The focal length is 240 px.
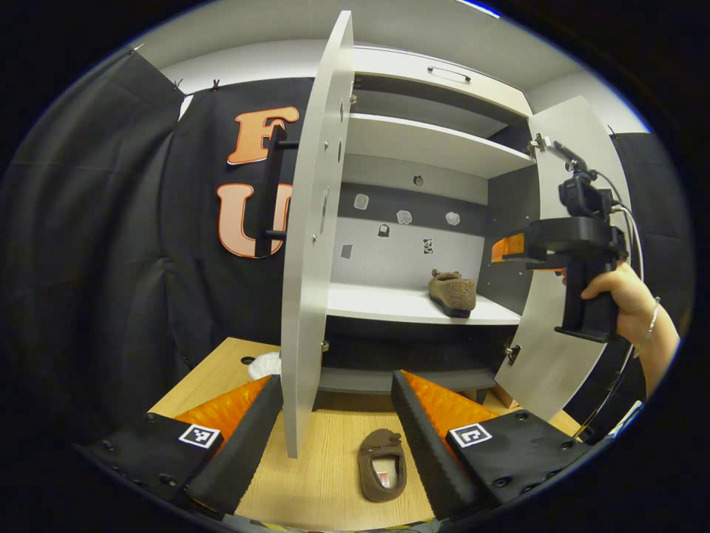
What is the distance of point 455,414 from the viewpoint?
8.9cm

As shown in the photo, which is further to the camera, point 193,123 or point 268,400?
point 193,123

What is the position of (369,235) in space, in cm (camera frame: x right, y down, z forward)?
(4.3, -10.6, 69.4)

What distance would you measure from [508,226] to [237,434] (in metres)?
0.72

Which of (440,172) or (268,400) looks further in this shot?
(440,172)

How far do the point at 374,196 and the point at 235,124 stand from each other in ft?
2.49

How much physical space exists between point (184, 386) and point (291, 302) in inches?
21.87

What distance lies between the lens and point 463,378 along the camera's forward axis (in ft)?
1.57

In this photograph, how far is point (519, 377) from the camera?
369 millimetres

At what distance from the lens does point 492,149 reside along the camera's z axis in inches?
16.68

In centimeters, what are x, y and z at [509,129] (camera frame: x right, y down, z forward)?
(48.3, -47.1, 48.4)

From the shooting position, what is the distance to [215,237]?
2.731 ft

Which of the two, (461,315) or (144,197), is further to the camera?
(144,197)

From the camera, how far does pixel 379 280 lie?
71.3cm

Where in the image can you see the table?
[322, 481]

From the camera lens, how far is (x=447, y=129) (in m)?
0.41

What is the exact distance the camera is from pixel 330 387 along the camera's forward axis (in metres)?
0.43

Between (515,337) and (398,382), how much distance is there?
46.4cm
